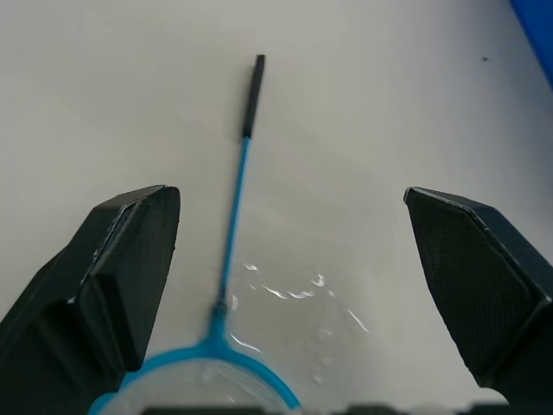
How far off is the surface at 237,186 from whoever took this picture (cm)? The depth is 14.2 cm.
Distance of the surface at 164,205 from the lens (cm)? That's 8.7 cm.
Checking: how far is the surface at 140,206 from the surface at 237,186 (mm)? I'd say 71 mm.
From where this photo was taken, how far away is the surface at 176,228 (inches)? Its depth is about 3.9 in.
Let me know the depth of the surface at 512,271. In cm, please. Approximately 6.0 cm.
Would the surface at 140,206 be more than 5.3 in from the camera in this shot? No.
